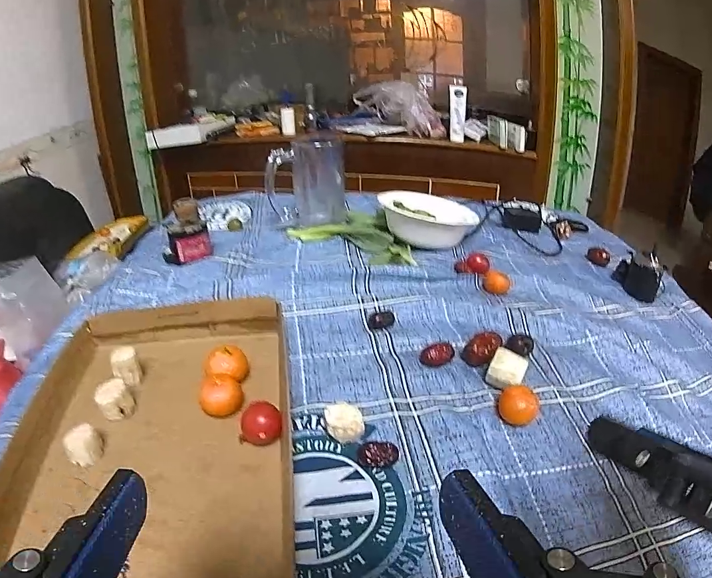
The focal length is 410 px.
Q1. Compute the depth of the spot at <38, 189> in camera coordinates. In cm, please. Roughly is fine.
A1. approx. 101 cm

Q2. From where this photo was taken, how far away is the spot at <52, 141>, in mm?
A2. approx. 1221 mm

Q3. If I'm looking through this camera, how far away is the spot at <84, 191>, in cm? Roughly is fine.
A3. approx. 141 cm

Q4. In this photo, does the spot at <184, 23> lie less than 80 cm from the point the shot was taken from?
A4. no

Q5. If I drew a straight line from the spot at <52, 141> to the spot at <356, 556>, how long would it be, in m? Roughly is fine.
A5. approx. 1.74 m

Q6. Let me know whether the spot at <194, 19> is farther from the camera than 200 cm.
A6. no

